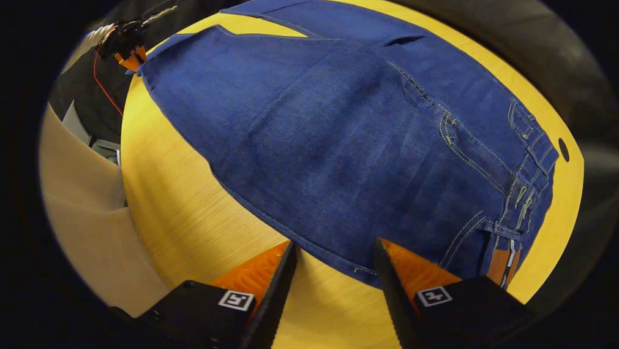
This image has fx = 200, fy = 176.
For this photo, is pixel (x=388, y=209) or pixel (x=213, y=184) closer to the camera? Answer in a sentence. -> Between pixel (x=213, y=184) and pixel (x=388, y=209), the nearer to the camera turns out to be pixel (x=388, y=209).
depth of pixel (x=276, y=235)
Answer in a sentence. -> The camera sees pixel (x=276, y=235) at a depth of 15.1 cm.
Find the depth of pixel (x=221, y=248). Answer in a sentence. -> Seen from the camera, pixel (x=221, y=248) lies at a depth of 15.5 cm.
